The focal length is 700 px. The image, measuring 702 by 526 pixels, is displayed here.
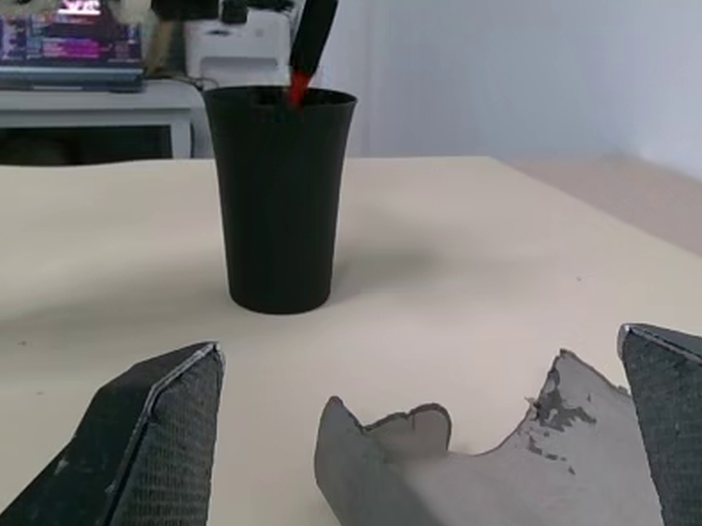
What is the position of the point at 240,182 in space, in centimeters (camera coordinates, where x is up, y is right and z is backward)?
(4.1, -5.6, -36.5)

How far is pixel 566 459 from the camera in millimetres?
268

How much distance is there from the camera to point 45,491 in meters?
0.063

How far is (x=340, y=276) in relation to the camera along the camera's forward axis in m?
0.457

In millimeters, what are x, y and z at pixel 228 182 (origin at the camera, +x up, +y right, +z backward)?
(41, -64, -369)

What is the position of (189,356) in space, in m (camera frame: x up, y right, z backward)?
(-0.012, -0.021, -0.091)

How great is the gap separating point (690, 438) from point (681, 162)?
78.3 centimetres

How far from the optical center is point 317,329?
1.269 ft

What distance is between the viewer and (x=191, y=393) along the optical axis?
0.086 m

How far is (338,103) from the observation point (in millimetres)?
365

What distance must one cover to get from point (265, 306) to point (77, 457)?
333 millimetres

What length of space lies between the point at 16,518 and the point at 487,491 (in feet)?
0.738

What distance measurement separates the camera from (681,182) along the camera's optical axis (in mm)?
772

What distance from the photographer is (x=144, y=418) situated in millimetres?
72

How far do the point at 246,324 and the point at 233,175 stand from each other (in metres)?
0.082

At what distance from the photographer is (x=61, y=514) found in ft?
0.200
